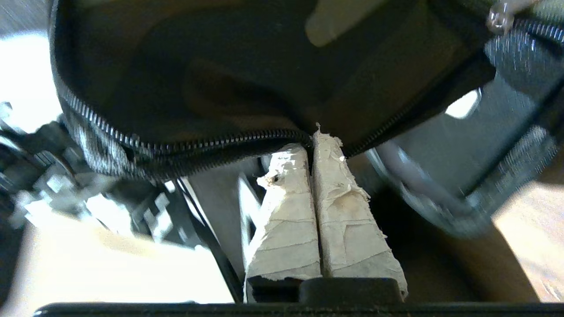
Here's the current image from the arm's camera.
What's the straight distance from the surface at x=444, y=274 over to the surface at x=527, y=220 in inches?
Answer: around 5.5 inches
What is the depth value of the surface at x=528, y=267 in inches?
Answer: around 14.7 inches
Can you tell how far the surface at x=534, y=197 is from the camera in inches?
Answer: around 13.3 inches
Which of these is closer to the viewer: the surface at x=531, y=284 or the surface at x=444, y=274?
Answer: the surface at x=531, y=284
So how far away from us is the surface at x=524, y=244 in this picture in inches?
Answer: around 14.5 inches
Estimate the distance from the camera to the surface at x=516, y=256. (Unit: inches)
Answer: around 15.1 inches
